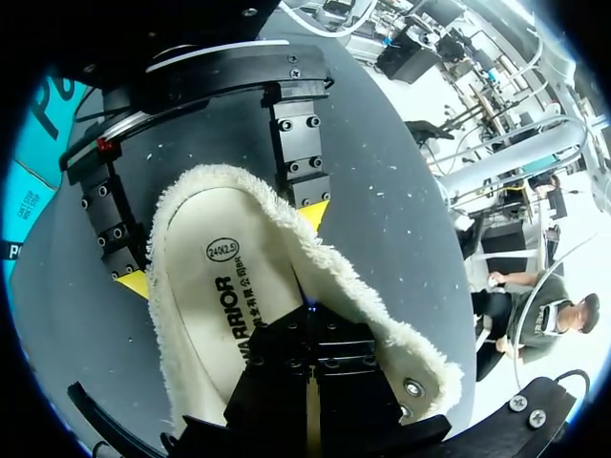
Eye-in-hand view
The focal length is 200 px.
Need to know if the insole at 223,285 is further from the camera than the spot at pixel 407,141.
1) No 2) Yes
1)
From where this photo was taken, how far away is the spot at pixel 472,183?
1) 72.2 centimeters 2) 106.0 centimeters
1)
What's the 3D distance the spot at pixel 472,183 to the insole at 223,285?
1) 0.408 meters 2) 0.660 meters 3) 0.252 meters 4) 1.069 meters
4)
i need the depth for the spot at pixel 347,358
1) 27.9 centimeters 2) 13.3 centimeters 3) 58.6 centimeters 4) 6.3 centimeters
4)
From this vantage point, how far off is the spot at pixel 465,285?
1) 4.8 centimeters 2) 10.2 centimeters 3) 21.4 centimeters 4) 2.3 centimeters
3)
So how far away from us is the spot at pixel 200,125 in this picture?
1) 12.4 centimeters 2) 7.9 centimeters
1)
